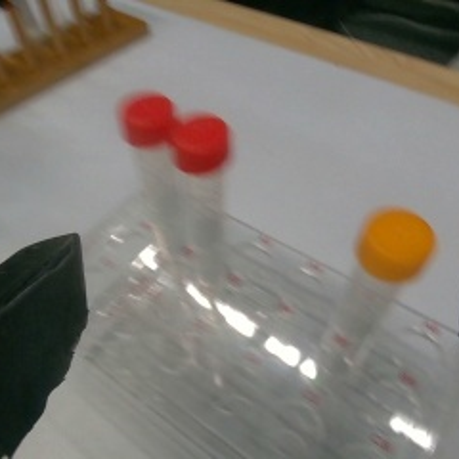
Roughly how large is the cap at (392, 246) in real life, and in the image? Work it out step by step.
Physical span ~ 2.2 cm
Edges: (373, 276), (415, 214)
Apparent span = sqrt((415 - 373)**2 + (276 - 214)**2) = 75 px
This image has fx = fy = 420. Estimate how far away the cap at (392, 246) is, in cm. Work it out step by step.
Distance from the camera = focal length * physical span / apparent span = 420 * 2.2 / 75 = 12.3 cm
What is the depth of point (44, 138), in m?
0.34
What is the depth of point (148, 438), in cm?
19.6
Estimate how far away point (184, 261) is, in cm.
17.6
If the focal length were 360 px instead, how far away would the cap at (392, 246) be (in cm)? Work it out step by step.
Distance from the camera = focal length * physical span / apparent span = 360 * 2.2 / 75 = 10.6 cm
